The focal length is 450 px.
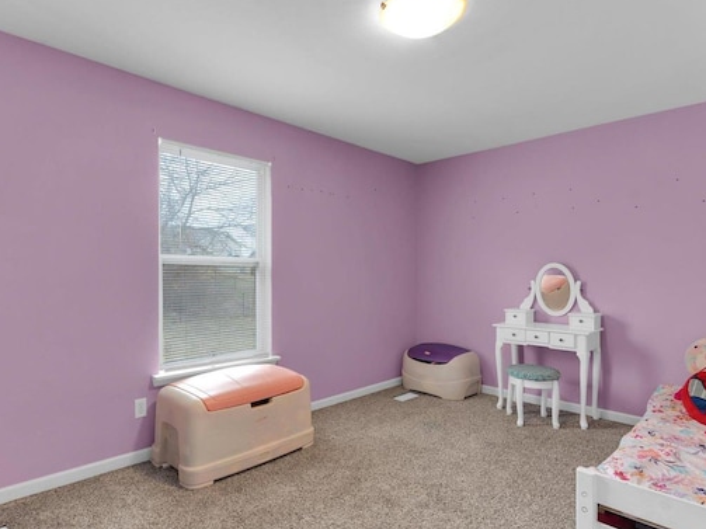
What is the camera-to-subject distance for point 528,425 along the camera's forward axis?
134 inches

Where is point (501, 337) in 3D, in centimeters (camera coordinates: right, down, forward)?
(129, 64, 389)

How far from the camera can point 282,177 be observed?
3.60 metres

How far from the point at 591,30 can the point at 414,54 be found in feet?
2.87

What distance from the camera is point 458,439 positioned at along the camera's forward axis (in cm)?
314

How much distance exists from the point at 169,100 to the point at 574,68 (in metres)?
2.51

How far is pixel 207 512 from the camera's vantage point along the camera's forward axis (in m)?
2.15

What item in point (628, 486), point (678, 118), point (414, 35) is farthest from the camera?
point (678, 118)

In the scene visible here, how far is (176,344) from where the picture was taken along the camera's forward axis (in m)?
3.00

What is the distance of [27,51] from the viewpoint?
2.35 meters

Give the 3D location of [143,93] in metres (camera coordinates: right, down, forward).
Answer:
(-1.31, -1.07, 2.80)

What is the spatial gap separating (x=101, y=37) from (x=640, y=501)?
3.27 m

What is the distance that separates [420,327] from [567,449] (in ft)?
7.02

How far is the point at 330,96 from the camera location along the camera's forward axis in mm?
3091

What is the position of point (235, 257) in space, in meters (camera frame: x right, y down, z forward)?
(-0.89, -0.05, 3.35)

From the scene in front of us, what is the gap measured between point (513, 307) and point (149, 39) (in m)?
3.50

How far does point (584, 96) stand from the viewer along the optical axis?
10.2ft

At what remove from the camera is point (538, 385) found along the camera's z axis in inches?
134

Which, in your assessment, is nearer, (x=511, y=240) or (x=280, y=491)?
(x=280, y=491)

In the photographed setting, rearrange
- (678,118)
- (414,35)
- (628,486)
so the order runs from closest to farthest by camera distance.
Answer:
(628,486) → (414,35) → (678,118)

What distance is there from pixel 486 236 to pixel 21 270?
145 inches

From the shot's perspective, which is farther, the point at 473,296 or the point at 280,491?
the point at 473,296

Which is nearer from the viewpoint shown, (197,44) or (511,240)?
(197,44)
